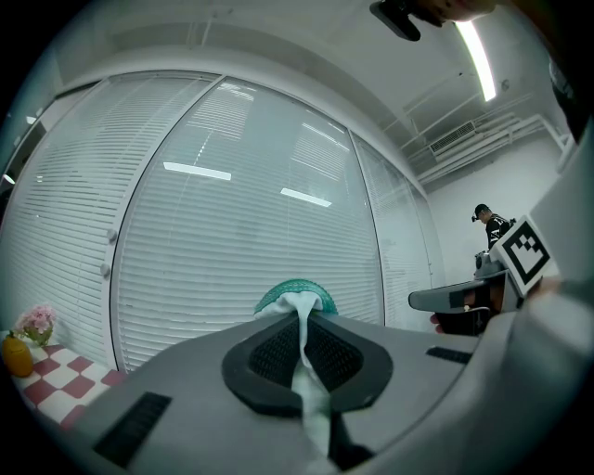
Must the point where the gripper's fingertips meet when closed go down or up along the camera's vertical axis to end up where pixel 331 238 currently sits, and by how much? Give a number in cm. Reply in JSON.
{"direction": "up", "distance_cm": 5.2}

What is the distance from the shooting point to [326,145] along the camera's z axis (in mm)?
765

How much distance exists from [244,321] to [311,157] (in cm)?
76.3

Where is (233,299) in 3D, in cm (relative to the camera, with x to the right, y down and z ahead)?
(-18.5, 17.2, 35.8)

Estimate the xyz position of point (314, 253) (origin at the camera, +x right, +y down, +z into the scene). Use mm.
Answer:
(58, 57, 518)

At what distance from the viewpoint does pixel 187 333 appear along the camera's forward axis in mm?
273

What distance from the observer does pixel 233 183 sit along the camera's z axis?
442 mm

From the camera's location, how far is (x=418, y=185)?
182.5 centimetres

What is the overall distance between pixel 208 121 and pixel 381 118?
243.1 centimetres

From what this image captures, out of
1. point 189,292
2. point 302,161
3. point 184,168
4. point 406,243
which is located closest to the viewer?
point 189,292

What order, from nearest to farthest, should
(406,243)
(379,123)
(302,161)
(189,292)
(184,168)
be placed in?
(189,292) → (184,168) → (302,161) → (406,243) → (379,123)

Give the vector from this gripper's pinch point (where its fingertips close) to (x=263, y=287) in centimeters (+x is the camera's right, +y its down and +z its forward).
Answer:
(-11.6, 9.5, 29.6)

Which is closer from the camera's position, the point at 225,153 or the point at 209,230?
the point at 209,230

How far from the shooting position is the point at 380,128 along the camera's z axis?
1.669 m

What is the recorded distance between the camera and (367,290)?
0.597 metres

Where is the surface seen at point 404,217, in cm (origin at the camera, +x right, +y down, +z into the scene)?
(92.1, -18.4, 105.1)

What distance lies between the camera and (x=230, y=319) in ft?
1.112

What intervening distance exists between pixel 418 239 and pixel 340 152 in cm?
110.0

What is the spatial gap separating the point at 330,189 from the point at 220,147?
0.522m

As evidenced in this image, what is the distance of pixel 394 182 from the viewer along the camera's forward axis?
1200 mm

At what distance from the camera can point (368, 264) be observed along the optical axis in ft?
2.108

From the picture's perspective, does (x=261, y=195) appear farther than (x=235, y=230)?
Yes

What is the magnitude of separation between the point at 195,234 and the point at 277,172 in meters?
0.383

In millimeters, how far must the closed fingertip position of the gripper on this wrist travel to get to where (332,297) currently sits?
448

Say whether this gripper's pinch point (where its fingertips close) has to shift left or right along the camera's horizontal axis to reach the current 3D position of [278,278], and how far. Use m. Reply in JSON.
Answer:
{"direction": "left", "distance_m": 0.071}

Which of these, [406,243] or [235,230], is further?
[406,243]

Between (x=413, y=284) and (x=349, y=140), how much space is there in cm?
122.6
